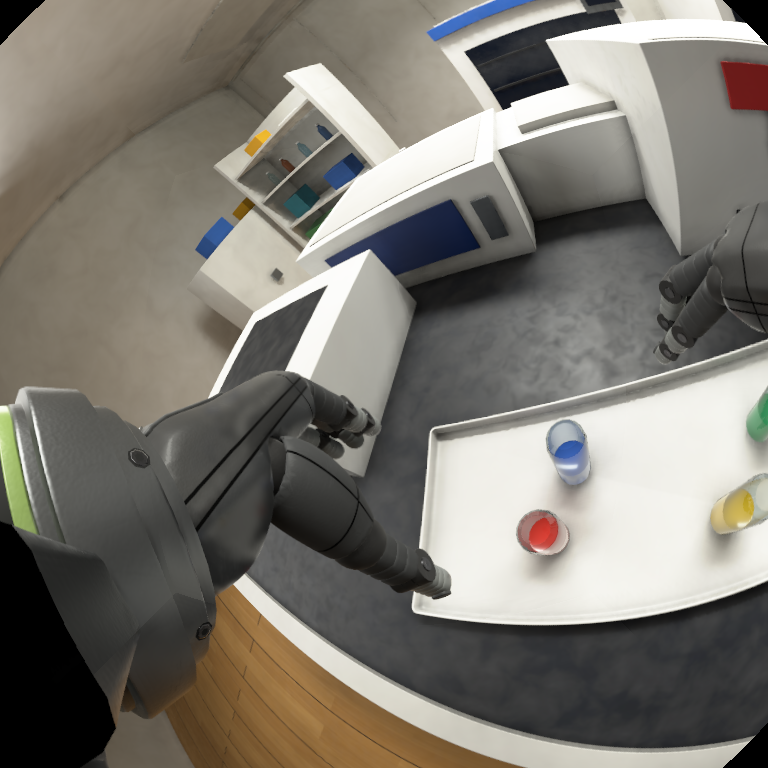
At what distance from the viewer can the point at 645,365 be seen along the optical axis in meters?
0.317

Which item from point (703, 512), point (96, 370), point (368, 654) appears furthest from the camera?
point (96, 370)

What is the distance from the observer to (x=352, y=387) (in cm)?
53.9

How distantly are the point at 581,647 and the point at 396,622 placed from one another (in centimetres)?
25.8

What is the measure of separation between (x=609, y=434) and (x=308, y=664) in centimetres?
186.5

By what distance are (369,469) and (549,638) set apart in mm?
404

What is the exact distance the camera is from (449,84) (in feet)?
8.642

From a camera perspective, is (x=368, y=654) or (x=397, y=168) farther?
(x=397, y=168)

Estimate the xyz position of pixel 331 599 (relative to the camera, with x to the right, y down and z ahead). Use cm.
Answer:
(-9.1, 37.2, 43.8)

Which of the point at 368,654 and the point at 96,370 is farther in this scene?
the point at 96,370

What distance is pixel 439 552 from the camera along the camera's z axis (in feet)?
1.241

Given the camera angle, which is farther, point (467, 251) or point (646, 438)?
point (467, 251)

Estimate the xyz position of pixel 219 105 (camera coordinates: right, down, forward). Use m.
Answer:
(-2.538, -4.297, 2.874)

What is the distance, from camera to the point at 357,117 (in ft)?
5.827

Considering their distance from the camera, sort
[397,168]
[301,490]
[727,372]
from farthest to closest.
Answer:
[397,168]
[727,372]
[301,490]

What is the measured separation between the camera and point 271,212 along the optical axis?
255.4 centimetres

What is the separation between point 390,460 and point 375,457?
0.037 metres

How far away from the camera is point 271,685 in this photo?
3.888ft

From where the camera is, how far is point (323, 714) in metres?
0.932

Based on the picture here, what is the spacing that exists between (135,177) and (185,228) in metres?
1.029

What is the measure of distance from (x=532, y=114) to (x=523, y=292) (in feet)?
1.425

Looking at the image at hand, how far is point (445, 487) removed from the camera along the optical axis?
42.9 cm

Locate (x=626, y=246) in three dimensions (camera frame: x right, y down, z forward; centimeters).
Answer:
(45.1, -25.6, 40.9)
